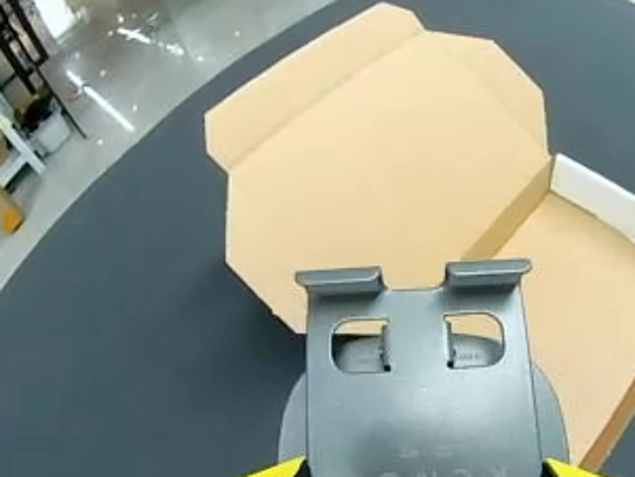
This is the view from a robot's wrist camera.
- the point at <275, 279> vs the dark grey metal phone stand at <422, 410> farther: the point at <275, 279>
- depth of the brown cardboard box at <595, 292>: 0.266m
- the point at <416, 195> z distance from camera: 0.275m
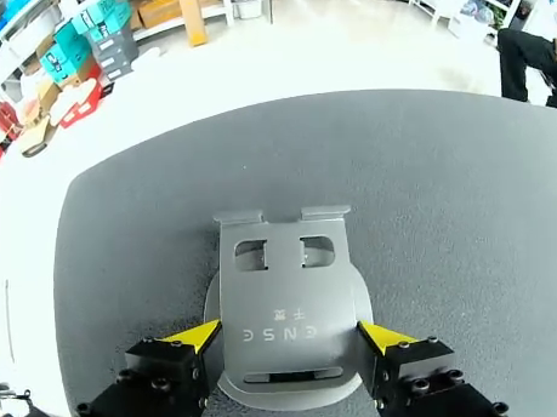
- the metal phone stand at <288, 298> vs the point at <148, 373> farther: the metal phone stand at <288, 298>
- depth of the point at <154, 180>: 0.150m
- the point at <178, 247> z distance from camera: 0.130m
